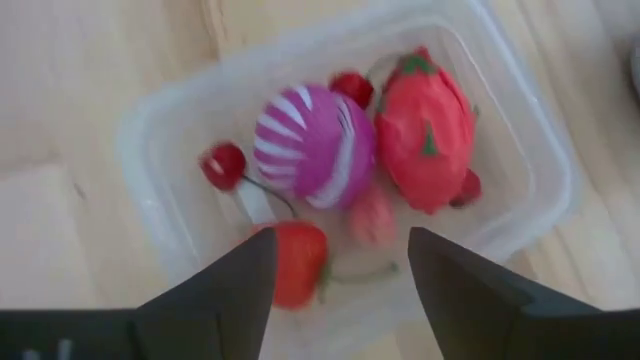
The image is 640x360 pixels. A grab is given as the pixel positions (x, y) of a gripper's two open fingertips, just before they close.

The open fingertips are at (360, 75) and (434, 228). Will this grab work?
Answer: Yes

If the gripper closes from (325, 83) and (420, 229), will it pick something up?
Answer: Yes

